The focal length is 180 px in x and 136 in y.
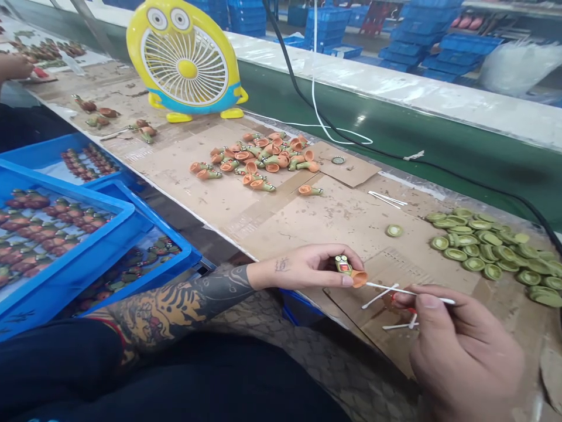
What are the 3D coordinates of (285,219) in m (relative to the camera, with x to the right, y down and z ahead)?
(0.009, 0.023, 0.364)

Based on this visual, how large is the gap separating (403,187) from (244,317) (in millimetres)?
509

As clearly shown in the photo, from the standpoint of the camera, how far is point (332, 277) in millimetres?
216

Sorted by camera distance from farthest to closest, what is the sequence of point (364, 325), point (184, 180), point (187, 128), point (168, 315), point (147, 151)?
point (187, 128) → point (147, 151) → point (184, 180) → point (364, 325) → point (168, 315)

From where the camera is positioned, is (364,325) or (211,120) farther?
(211,120)

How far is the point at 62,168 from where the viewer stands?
2.323 ft

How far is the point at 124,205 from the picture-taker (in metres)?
0.375

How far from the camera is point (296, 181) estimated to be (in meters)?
0.422

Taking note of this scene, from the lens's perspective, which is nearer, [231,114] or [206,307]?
[206,307]

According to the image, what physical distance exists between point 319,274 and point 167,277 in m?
0.448

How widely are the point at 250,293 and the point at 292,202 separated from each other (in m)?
0.231

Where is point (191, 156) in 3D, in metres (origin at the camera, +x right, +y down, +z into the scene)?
(-0.226, -0.179, 0.449)

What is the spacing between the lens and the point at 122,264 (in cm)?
50.0

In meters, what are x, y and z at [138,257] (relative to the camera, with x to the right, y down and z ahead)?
(-0.419, 0.181, 0.515)

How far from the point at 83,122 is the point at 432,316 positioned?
0.946 metres

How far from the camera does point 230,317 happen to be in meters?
0.362

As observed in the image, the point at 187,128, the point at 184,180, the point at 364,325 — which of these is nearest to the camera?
the point at 364,325

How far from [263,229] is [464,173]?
1.766ft

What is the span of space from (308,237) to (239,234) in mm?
129

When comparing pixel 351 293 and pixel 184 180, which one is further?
pixel 184 180

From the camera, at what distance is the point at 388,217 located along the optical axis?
1.243 ft

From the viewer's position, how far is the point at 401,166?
0.478m

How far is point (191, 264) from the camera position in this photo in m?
0.503
